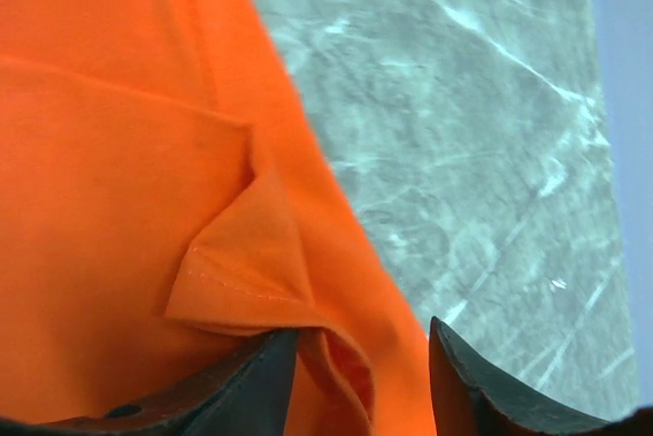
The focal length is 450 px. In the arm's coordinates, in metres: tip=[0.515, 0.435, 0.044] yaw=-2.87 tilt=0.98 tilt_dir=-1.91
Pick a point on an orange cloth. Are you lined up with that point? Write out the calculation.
Orange cloth: pixel (177, 221)
Spot straight below the gripper: (342, 324)
Error right in the image ≈ -0.051 m
Error up in the image ≈ 0.036 m
Image right, in the arm's axes = (cos(yaw), sin(yaw)) = (cos(-2.87), sin(-2.87)) = (-0.963, -0.268)
Image up, in the arm's axes = (-sin(yaw), cos(yaw)) = (0.268, -0.963)
Move = error right × image right + error up × image up = -0.051 × (-0.963, -0.268) + 0.036 × (0.268, -0.963) = (0.059, -0.021) m
New position = tip + move = (0.515, 0.435) + (0.059, -0.021) = (0.574, 0.414) m
Length of the move = √(0.059² + (-0.021)²) = 0.063 m
Lined up (within 0.02 m)? 0.063 ≥ 0.02, so no
